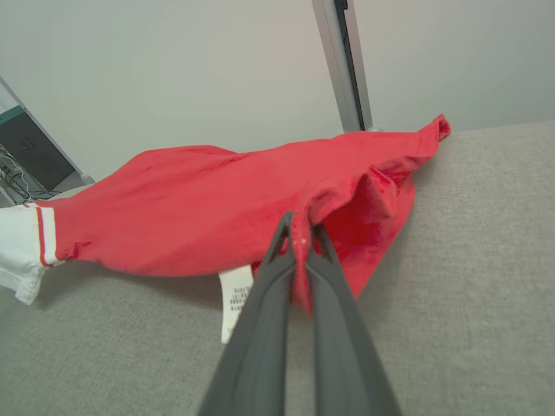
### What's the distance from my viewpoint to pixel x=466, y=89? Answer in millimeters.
469 millimeters

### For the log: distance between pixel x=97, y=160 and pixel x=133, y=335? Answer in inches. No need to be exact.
38 inches

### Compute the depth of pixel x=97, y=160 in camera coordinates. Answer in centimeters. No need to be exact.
99 centimeters

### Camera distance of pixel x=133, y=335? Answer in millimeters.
205 millimeters

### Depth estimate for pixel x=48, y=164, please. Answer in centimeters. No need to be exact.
191 centimeters

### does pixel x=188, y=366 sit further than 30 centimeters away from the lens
no

